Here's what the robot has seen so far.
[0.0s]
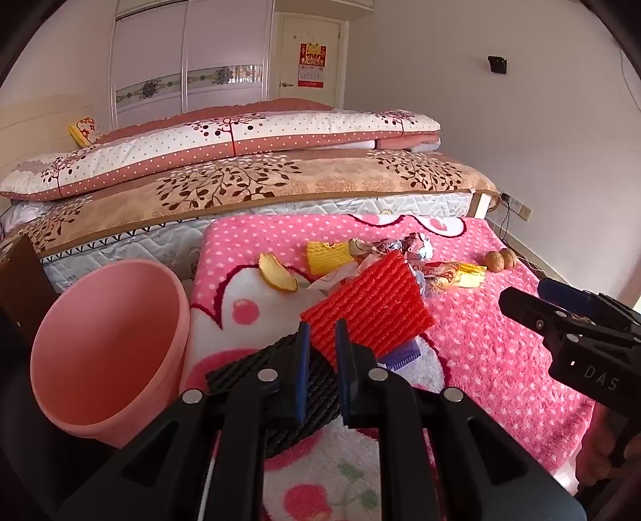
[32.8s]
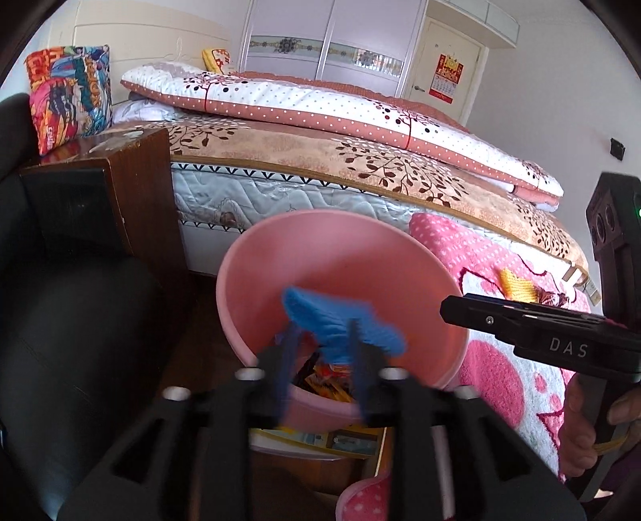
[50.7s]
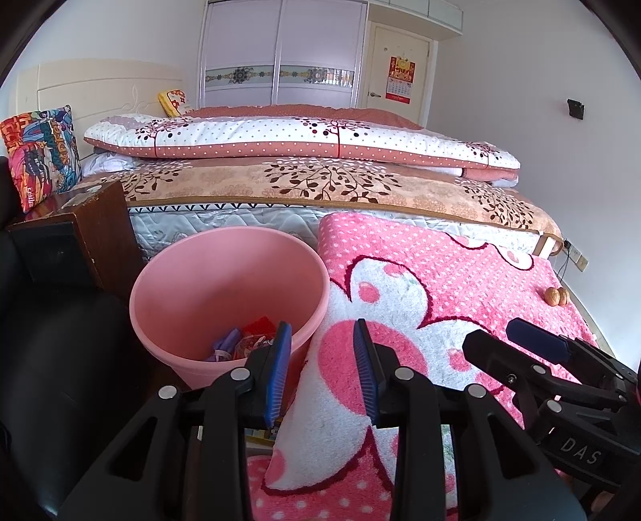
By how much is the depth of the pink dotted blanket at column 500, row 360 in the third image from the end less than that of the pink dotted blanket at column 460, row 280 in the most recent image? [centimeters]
13.7
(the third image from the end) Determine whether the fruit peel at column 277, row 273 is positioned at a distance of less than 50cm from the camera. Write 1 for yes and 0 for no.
1
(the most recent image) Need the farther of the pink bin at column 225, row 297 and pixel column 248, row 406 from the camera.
pink bin at column 225, row 297
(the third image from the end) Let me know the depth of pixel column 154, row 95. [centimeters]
163.8
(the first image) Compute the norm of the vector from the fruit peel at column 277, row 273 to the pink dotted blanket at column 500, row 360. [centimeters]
27.0
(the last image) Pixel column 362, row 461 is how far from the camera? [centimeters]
13.7
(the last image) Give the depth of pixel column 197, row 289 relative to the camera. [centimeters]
33.3
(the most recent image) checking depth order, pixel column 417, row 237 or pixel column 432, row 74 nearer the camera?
pixel column 417, row 237
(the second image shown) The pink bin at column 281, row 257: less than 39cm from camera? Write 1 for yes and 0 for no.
1
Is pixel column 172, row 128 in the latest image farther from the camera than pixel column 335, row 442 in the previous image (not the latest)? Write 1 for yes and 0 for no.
1
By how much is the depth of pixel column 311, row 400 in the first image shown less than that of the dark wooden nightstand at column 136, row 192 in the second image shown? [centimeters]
17.8
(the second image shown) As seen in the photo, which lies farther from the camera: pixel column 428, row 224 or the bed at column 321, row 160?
bed at column 321, row 160
